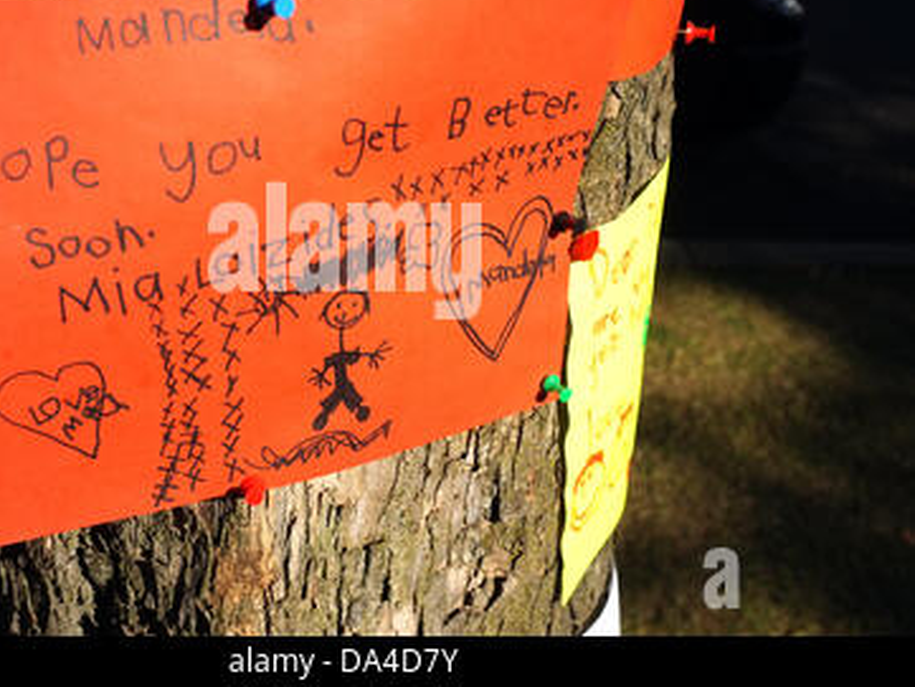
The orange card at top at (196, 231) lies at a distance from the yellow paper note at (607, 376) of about 9.0 inches.
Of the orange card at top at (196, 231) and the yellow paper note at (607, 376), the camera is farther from the yellow paper note.
